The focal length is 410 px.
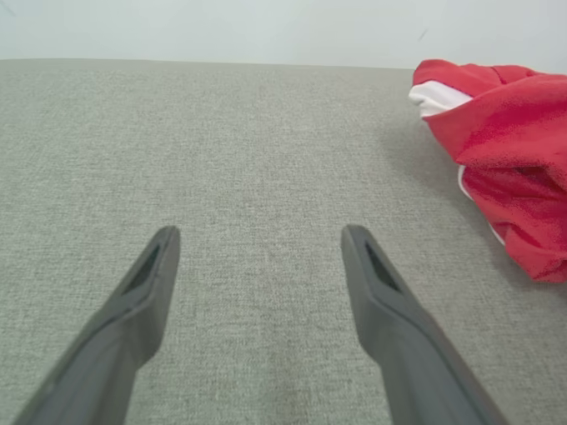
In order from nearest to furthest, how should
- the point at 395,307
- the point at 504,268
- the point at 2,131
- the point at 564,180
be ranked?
the point at 395,307
the point at 564,180
the point at 504,268
the point at 2,131

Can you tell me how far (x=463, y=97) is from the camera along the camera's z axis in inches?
8.38

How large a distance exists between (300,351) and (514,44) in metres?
0.620

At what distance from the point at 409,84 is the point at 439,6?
0.286m

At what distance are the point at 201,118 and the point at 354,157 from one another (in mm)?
106

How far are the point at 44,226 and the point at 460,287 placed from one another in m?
0.194

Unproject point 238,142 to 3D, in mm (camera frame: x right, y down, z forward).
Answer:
(-28, -44, 253)

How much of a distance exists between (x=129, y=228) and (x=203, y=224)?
3.5 centimetres

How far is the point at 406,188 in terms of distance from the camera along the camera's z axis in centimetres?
23.1

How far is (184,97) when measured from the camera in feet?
0.990

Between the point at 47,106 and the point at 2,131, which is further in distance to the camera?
the point at 47,106

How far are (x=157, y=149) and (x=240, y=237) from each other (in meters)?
0.087

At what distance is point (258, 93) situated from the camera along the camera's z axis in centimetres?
31.5

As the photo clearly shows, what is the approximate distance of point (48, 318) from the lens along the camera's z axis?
0.513ft

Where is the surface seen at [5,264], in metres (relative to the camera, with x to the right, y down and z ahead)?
(-0.122, 0.023, 0.170)

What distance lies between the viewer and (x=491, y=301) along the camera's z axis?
0.183 m

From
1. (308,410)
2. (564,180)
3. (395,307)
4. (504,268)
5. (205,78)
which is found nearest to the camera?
(395,307)

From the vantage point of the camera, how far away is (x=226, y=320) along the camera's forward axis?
16.5cm

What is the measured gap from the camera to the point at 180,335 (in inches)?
6.23

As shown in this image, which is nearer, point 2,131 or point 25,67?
point 2,131

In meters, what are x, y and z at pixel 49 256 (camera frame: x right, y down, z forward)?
(-0.104, 0.020, 0.176)

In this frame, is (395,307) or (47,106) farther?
(47,106)

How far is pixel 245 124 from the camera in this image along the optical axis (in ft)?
0.890
